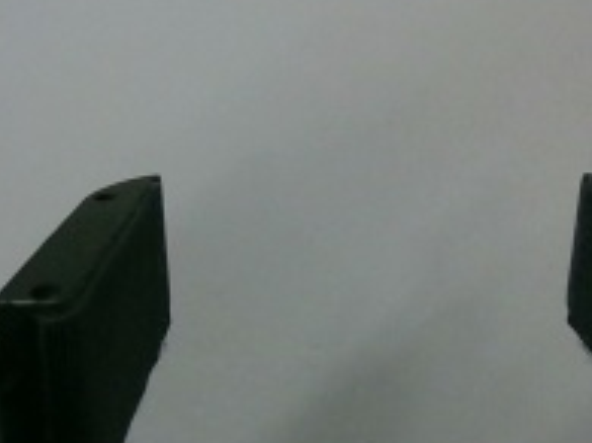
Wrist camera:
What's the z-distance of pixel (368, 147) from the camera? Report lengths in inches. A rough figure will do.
The depth is 7 inches.

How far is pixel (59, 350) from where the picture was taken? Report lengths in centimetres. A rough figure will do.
It's roughly 7 centimetres from the lens.

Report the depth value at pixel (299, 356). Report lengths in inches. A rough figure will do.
6 inches or so.

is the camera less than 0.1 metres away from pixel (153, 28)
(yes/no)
No.

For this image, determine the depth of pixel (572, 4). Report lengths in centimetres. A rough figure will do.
The camera is 20 centimetres from pixel (572, 4).

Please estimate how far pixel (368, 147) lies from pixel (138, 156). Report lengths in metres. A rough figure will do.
I get 0.07 metres.

